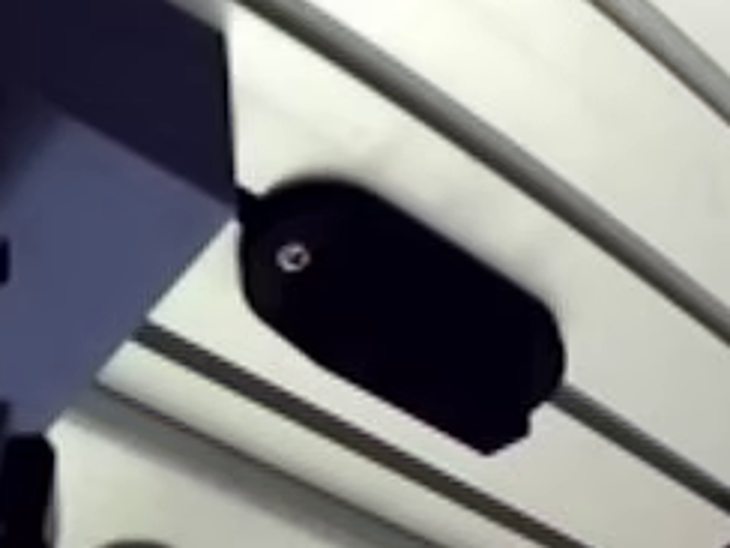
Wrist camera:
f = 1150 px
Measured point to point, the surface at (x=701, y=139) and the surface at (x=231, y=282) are 5 in apart.
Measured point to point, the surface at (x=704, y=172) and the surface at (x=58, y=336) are 7 in apart.
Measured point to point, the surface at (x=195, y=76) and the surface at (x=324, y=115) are 2 in apart.
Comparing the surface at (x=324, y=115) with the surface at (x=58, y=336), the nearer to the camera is the surface at (x=58, y=336).
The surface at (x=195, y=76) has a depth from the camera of 9 in.
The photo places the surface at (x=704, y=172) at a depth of 12 in.
